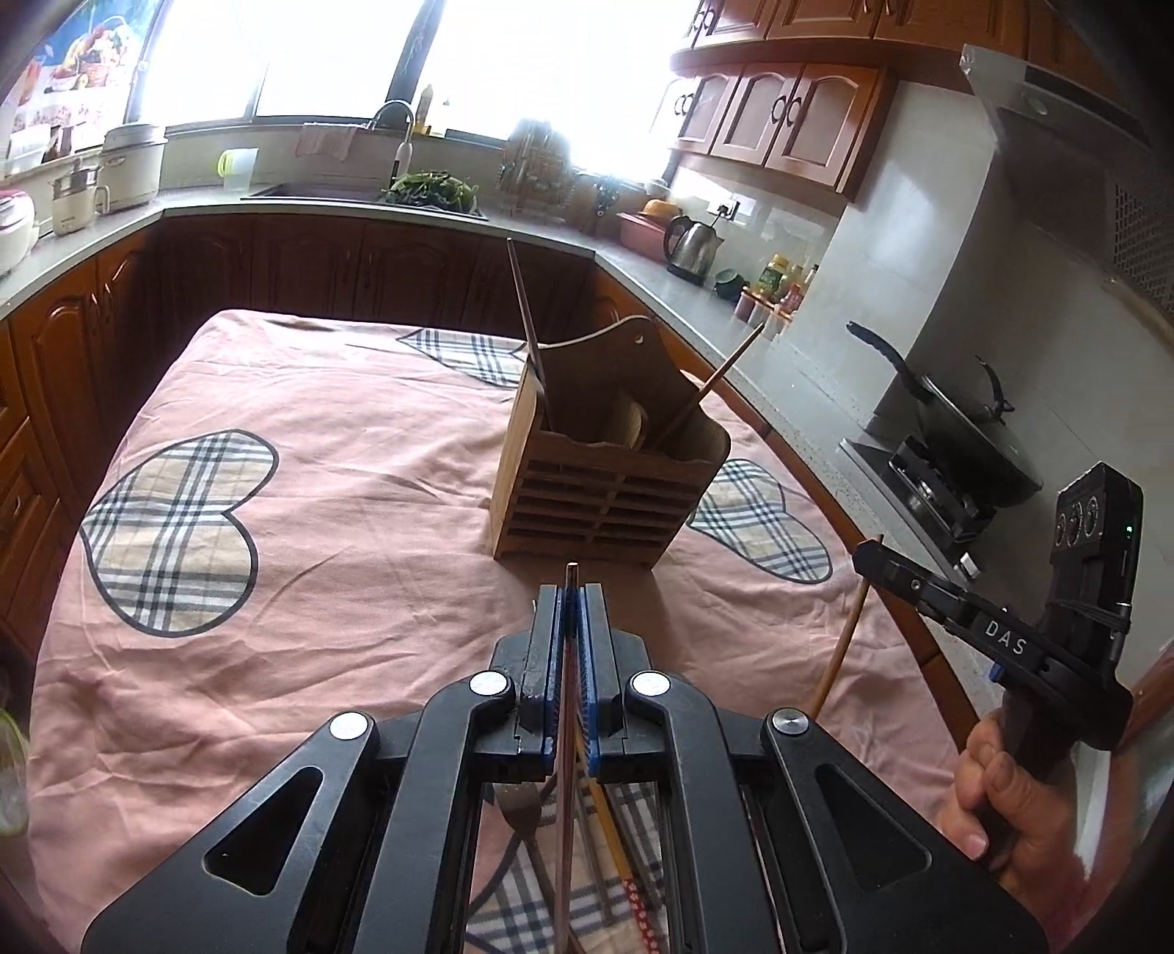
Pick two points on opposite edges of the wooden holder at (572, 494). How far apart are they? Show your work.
Actual size ≈ 18.4 cm
Edges: (605, 559), (619, 322)
Apparent size = √((619 - 605)² + (559 - 322)²) = 237 px
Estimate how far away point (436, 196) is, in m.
1.24
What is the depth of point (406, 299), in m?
1.27
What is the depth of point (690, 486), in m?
0.33
